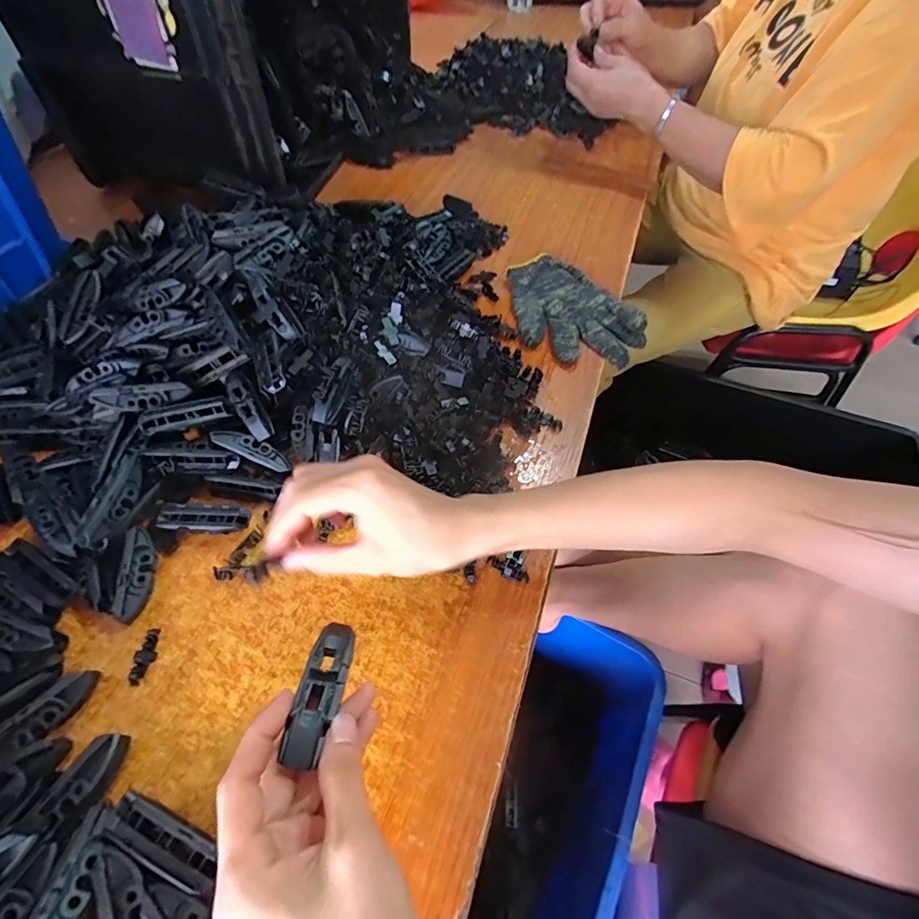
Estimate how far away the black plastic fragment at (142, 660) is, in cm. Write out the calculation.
Endpoints: (160, 630), (129, 684)
Physical size ~ 4.4 cm
Size in pixels = sqrt((160 - 129)**2 + (684 - 630)**2) = 62 px
Focal length ~ 460 px
Distance = focal length * physical size / size in pixels = 460 * 4.4 / 62 = 32.6 cm
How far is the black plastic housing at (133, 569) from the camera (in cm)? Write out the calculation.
Endpoints: (145, 529), (123, 624)
Physical size ~ 7.4 cm
Size in pixels = sqrt((145 - 123)**2 + (624 - 529)**2) = 98 px
Distance = focal length * physical size / size in pixels = 460 * 7.4 / 98 = 34.7 cm
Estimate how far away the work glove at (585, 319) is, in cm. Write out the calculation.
Endpoints: (506, 273), (645, 345)
Physical size ~ 18.1 cm
Size in pixels = sqrt((645 - 506)**2 + (345 - 273)**2) = 157 px
Distance = focal length * physical size / size in pixels = 460 * 18.1 / 157 = 53.0 cm
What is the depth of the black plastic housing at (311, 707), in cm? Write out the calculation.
Endpoints: (343, 624), (295, 771)
Physical size ~ 7.9 cm
Size in pixels = sqrt((343 - 295)**2 + (771 - 624)**2) = 155 px
Distance = focal length * physical size / size in pixels = 460 * 7.9 / 155 = 23.4 cm
